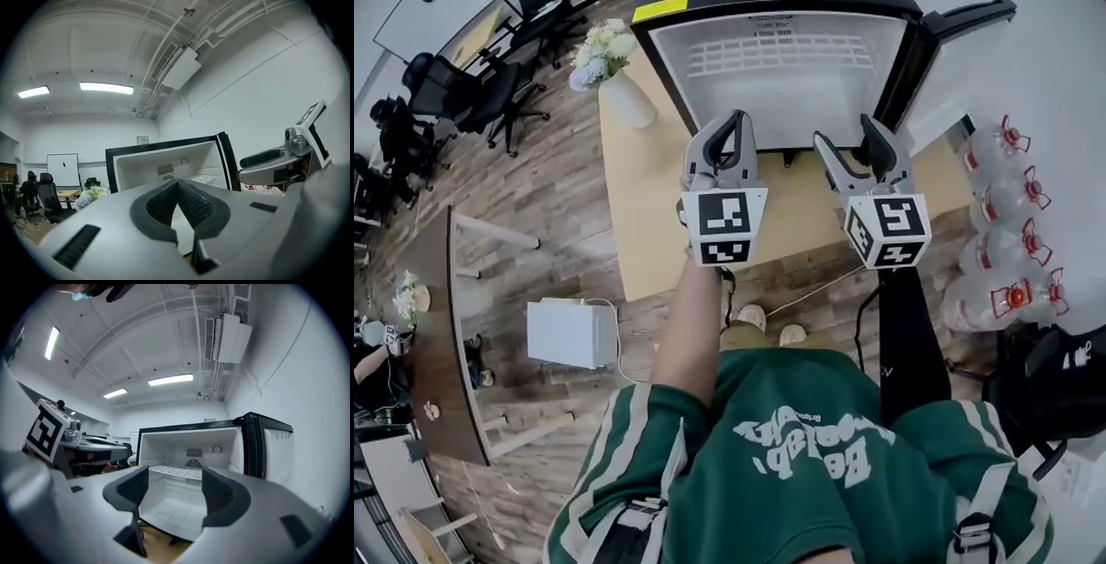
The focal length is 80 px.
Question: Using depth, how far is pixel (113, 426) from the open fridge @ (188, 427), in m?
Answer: around 5.041 m

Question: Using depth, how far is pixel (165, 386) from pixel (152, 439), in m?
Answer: around 2.915 m

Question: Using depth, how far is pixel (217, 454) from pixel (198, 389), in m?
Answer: around 2.933 m

